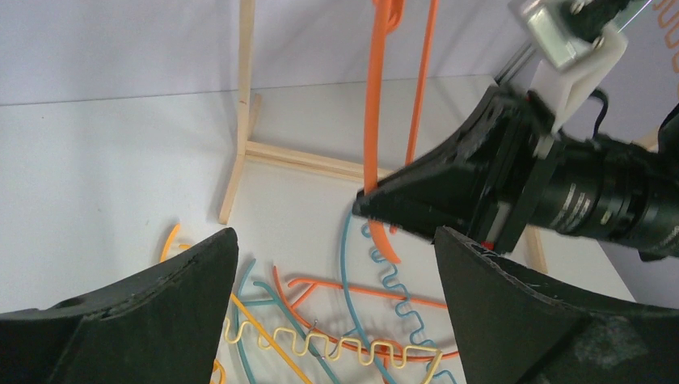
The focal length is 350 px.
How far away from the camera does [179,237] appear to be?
0.539 m

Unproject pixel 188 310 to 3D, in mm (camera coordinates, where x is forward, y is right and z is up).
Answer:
(99, -43, -34)

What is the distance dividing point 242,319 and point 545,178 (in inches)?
17.90

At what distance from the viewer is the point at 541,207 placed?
195mm

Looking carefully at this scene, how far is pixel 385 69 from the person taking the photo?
30.97 inches

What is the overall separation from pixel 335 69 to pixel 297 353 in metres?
0.552

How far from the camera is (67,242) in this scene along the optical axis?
1.632ft

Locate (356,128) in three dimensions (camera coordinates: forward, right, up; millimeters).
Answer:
(732, 37, 133)

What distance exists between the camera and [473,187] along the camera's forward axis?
20.8 centimetres

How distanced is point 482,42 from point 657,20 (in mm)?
306

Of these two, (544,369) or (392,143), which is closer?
(544,369)

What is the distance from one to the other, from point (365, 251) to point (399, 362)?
0.183 metres

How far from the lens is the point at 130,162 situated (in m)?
0.576

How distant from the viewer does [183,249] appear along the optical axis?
531 millimetres

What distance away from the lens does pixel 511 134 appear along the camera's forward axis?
183 mm

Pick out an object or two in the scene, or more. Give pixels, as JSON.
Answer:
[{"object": "orange hanger", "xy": [374, 119]}]

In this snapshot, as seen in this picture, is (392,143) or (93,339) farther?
(392,143)
